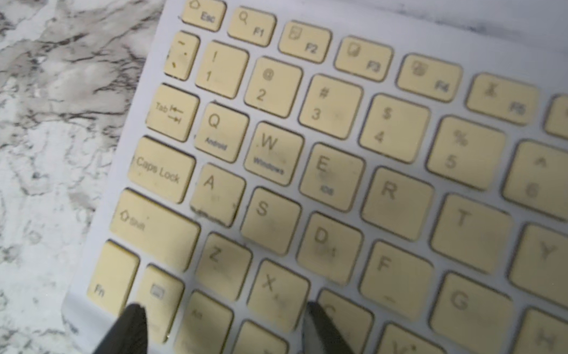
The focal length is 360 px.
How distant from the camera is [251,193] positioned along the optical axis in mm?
96

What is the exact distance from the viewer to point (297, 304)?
0.094 m

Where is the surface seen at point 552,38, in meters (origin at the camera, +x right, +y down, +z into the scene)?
(0.061, -0.031, 0.091)

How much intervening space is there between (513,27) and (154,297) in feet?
0.362

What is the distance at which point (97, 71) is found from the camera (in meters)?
0.111

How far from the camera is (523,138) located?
90mm

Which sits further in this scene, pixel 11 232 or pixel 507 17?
pixel 11 232

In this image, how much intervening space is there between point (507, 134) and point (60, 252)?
0.131m

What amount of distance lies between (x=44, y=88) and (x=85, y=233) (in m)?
0.051

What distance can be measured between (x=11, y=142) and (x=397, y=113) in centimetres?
12.9

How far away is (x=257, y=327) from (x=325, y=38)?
71mm

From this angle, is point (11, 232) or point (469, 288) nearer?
point (469, 288)

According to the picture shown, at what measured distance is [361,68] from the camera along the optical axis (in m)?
0.094

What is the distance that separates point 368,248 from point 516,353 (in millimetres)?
33

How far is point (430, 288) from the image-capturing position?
0.090 meters

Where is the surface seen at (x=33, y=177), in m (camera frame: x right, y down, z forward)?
(-0.089, 0.000, 0.116)

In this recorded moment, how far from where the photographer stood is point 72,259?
0.373 ft

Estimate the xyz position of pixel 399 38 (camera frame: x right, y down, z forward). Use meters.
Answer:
(0.029, -0.033, 0.094)

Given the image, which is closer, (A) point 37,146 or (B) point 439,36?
(B) point 439,36

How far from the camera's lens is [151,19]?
0.108 m

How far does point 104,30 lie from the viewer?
11.0 cm
